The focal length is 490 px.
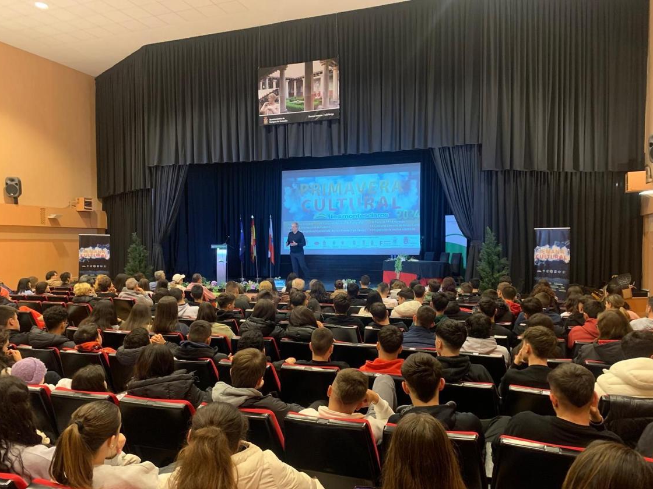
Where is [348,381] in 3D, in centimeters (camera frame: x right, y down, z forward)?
(10, 65, 230)

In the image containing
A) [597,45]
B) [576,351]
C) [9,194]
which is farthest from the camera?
[9,194]

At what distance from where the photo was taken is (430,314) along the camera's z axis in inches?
170

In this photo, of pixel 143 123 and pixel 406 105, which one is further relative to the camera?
pixel 143 123

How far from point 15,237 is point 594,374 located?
42.5 ft

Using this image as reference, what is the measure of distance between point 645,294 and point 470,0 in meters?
6.30

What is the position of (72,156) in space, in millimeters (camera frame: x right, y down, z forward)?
(-6965, -2408, 13470)

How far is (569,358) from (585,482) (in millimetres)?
3405

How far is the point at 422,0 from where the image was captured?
9801mm

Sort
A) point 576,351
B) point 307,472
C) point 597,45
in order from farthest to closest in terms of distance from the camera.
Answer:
point 597,45, point 576,351, point 307,472

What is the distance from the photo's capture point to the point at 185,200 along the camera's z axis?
1426 centimetres

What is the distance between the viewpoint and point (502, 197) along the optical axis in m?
9.37

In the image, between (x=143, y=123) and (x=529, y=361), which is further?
(x=143, y=123)

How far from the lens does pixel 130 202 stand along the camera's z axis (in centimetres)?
1345

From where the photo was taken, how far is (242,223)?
50.4 ft

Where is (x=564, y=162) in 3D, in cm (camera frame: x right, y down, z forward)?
(437, -152, 889)

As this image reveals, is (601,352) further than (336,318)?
No

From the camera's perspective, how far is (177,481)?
4.78 feet

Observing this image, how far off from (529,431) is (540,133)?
8.13m

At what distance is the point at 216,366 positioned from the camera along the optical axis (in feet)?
11.8

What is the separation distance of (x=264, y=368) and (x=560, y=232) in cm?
745

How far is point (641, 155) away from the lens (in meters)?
8.53

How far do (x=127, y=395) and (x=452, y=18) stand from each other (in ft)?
30.9
